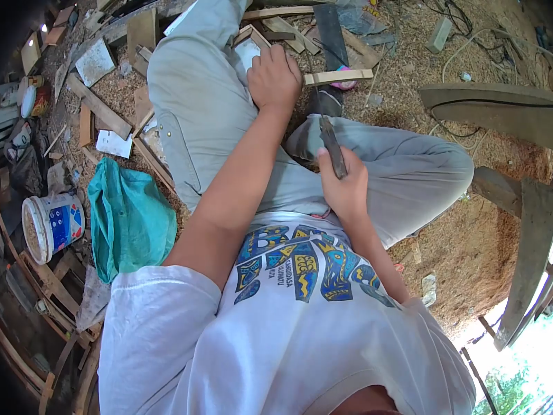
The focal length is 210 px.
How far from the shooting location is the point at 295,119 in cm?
63.0

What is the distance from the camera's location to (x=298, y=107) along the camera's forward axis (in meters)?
0.621

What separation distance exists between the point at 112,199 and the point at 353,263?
2.338 ft

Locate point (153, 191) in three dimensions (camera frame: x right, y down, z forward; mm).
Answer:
(-431, -56, 649)

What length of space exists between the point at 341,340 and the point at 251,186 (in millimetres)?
227

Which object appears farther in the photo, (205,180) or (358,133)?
(358,133)

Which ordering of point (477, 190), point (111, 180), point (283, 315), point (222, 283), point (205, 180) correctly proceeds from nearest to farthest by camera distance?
point (283, 315) → point (222, 283) → point (205, 180) → point (111, 180) → point (477, 190)

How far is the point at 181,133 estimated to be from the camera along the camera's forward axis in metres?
0.312

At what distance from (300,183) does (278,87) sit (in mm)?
188

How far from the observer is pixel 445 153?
351 mm

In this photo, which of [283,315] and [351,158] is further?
[351,158]

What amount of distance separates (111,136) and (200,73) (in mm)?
629

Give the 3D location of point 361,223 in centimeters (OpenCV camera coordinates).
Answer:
(13.8, 2.7, 32.6)

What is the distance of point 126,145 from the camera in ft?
2.009

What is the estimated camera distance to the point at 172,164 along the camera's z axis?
343 mm

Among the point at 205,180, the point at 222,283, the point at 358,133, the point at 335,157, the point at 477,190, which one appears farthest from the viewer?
the point at 477,190

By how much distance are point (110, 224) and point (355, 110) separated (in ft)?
2.732

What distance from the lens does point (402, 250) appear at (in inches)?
32.18

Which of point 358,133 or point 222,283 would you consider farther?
point 358,133

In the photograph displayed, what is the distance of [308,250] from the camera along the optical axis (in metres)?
0.233

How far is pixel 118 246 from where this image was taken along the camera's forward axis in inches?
20.16

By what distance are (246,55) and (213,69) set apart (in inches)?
4.78

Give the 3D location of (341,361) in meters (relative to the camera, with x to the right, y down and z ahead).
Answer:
(0.049, 0.123, 0.130)
